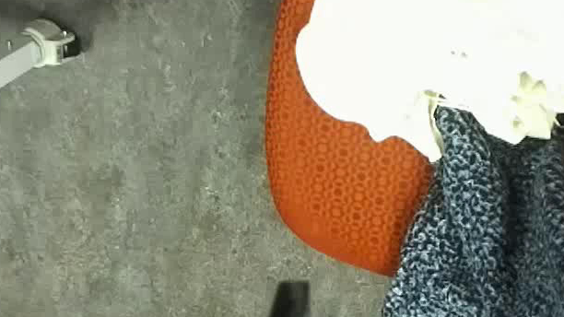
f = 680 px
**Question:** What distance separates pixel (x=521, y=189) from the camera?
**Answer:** 2.5 feet

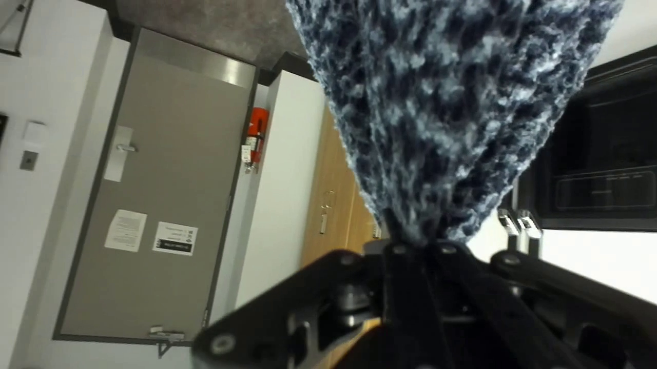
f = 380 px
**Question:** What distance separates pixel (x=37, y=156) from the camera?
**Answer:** 7.8 feet

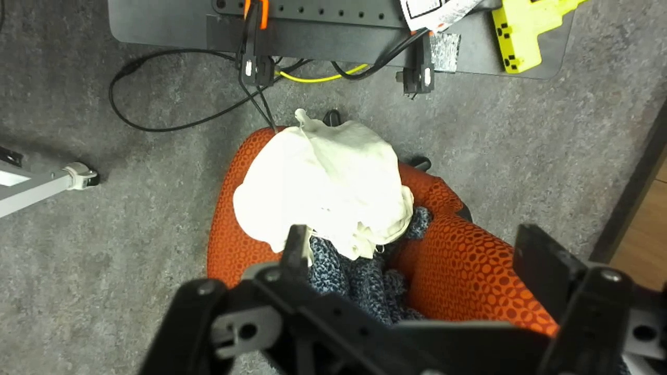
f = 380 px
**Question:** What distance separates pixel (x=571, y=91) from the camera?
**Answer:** 4.1 feet

